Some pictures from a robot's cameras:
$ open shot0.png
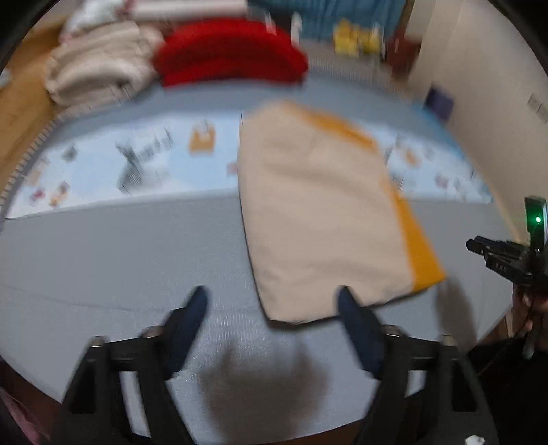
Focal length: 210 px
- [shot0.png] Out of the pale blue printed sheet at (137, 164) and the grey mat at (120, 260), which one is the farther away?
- The pale blue printed sheet is more distant.
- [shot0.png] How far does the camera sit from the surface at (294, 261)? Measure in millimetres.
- That's 247 mm.
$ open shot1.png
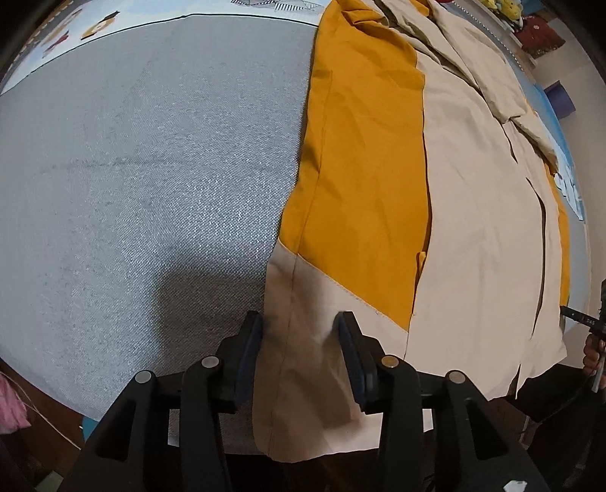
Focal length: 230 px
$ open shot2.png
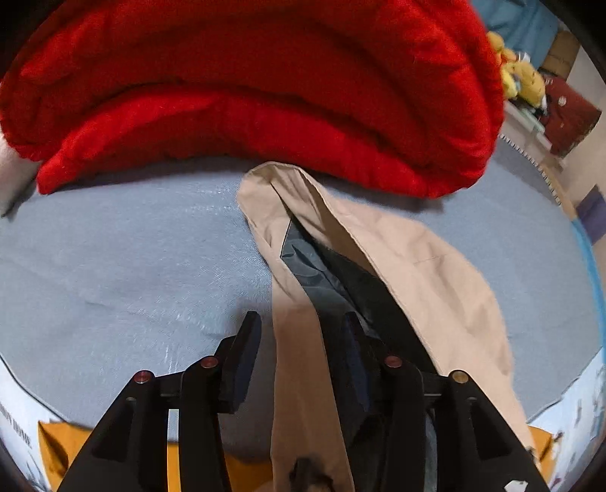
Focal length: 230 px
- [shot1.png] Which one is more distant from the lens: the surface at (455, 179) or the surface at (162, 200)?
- The surface at (455, 179), by depth.
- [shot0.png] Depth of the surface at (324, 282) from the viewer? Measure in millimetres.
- I'd say 237 mm.
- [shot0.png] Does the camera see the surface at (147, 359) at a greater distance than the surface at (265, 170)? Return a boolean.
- False
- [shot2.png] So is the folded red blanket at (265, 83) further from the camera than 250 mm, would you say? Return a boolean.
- False
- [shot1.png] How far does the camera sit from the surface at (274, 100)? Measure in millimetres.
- Depth: 137 mm.
